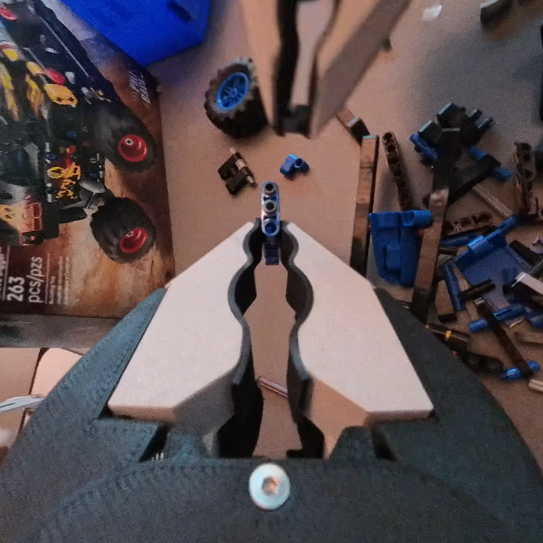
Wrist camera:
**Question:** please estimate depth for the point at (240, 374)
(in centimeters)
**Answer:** 7.2 cm

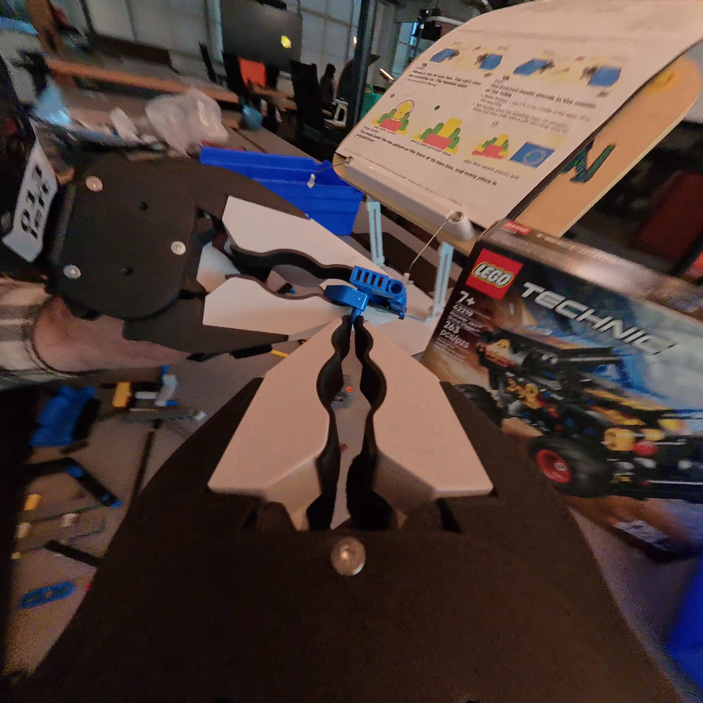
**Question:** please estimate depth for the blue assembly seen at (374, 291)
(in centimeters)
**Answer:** 14.4 cm

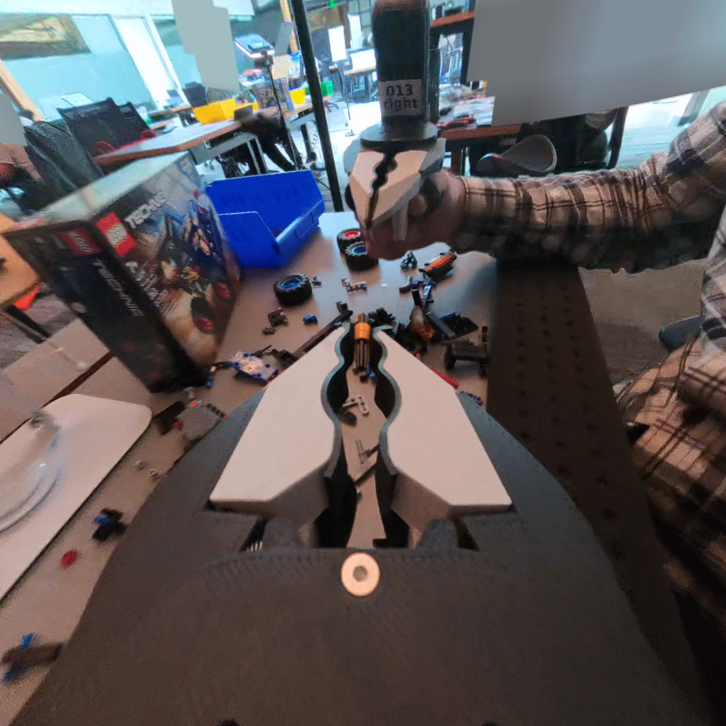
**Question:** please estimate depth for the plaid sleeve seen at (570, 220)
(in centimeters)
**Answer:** 34.7 cm

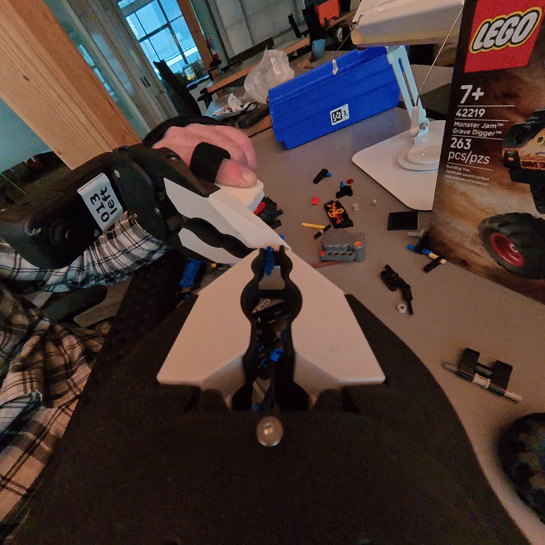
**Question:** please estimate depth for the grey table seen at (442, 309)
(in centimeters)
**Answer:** 20.1 cm

